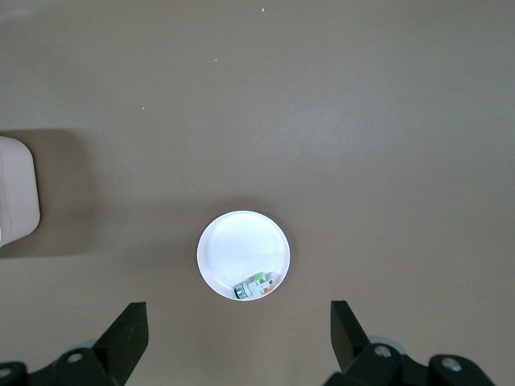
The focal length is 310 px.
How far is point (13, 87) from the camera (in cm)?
60.3
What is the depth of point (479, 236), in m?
0.622
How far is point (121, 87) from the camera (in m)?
0.600
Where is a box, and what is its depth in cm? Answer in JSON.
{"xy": [17, 193], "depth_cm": 55.6}
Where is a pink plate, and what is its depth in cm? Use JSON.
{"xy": [237, 241], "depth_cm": 62.7}
